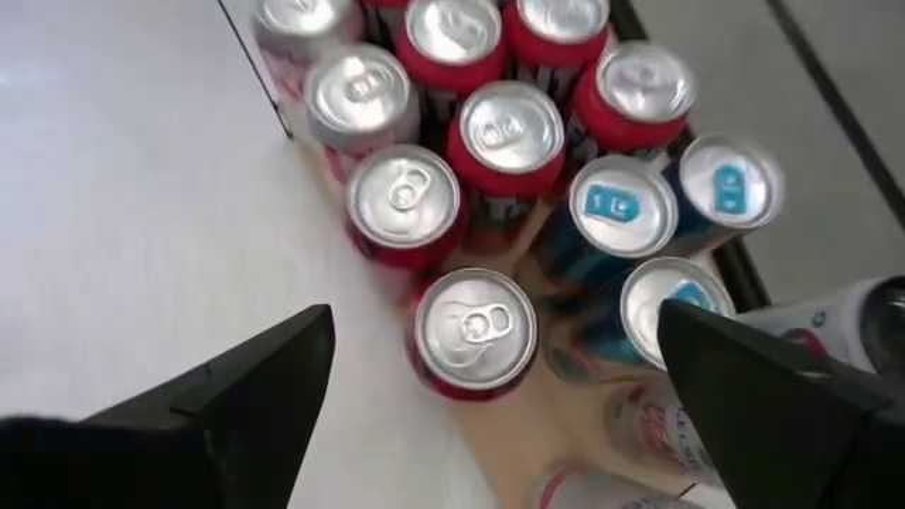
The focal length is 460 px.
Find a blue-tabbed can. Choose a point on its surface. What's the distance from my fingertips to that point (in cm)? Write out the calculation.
Where the fingertips would meet: pixel (496, 334), depth ≈ 10.9 cm
Blue-tabbed can: pixel (601, 344), depth ≈ 23.3 cm
Forward = object depth - fingertip depth = 23.3 - 10.9 = 12.4 cm
Right of the fingertips ≈ 6.5 cm
Down from the fingertips ≈ 2.6 cm
Total distance = √(forward² + right² + down²) = √(12.4² + 6.5² + 2.6²) = 14.2 cm
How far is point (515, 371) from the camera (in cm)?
20.9
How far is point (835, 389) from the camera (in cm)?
7.0
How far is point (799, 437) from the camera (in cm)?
7.1
